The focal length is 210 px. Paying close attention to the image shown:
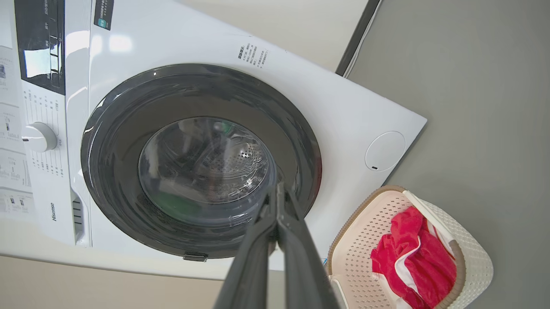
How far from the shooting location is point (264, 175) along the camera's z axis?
1.672 feet

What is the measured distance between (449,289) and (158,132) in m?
0.581

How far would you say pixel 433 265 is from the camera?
37.2 cm

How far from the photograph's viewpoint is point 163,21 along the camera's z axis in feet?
1.083

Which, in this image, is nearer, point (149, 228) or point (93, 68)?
point (93, 68)

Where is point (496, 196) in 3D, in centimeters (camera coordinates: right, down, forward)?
(39.6, 7.3, 36.2)

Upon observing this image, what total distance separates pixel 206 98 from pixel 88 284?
101.5cm

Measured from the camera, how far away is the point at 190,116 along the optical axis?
0.380 metres

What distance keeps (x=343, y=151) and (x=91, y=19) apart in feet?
1.714

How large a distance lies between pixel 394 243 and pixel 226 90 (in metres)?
0.458

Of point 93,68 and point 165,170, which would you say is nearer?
point 93,68

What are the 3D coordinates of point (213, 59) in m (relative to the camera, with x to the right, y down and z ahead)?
(-0.105, -0.164, 0.362)

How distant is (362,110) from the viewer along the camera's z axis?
17.55 inches

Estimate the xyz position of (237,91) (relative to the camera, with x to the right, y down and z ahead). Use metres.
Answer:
(-0.063, -0.108, 0.357)

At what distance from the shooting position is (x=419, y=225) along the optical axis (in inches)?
16.25

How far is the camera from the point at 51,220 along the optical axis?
0.489 m

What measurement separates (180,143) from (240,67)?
0.209m

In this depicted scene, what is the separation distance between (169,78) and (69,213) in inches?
17.12

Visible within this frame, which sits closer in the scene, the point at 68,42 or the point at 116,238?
the point at 68,42

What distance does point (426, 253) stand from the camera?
387 millimetres

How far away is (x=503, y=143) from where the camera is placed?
1.218 ft
